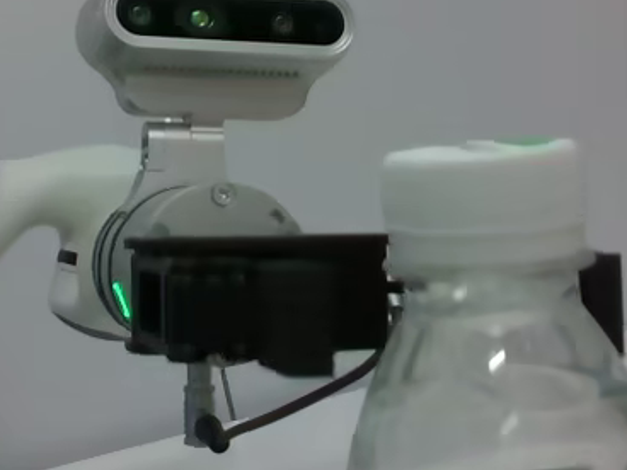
Q: which is nearer, the spot at pixel (617, 101) or the spot at pixel (307, 40)
A: the spot at pixel (307, 40)
Q: How far is the spot at pixel (375, 28) from where the picture was taken?
A: 809 mm
Q: What's the camera's distance to the spot at pixel (345, 448)?
A: 742 mm
Q: Looking at this photo, what's the depth of the spot at pixel (242, 128)?
A: 811 mm
Q: the depth at the spot at pixel (101, 450)?
A: 822 mm
Q: Under 300 mm from the camera, the spot at pixel (598, 4)?
A: no
Q: Could you work out the distance between the spot at pixel (101, 450) and the spot at pixel (375, 28)?
A: 399 mm
